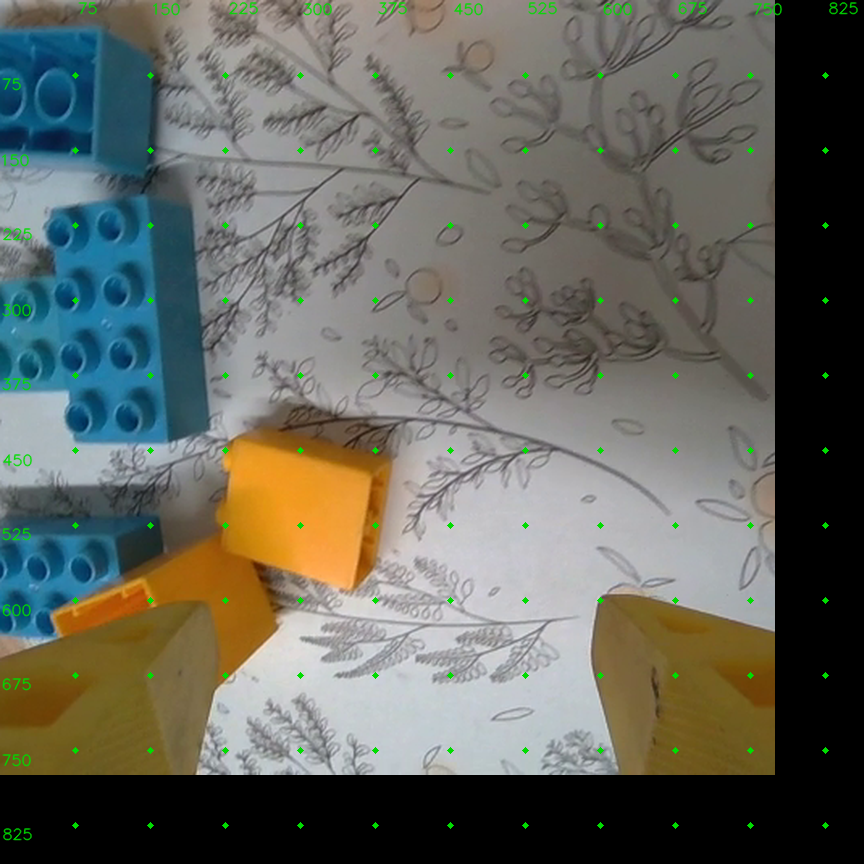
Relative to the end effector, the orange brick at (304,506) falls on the left.
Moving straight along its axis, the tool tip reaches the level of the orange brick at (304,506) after 2.3 in.
